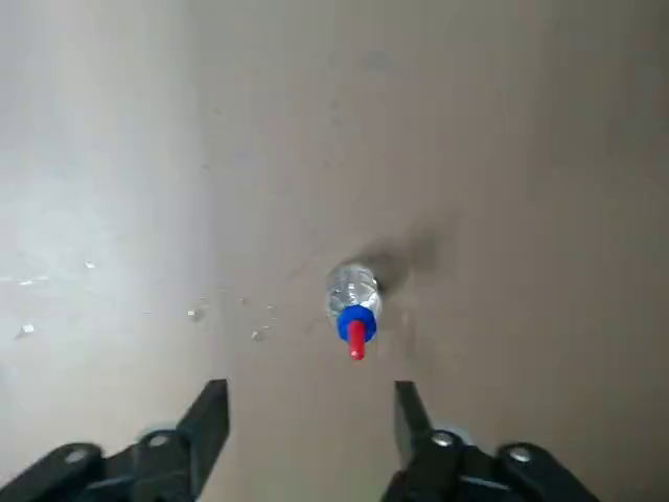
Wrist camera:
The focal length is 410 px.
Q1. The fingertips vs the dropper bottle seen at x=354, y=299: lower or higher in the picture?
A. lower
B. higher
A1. A.

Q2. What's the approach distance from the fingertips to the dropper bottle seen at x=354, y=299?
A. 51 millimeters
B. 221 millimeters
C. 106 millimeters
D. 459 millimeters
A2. B.

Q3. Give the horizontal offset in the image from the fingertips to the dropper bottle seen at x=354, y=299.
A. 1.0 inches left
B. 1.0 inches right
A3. B.

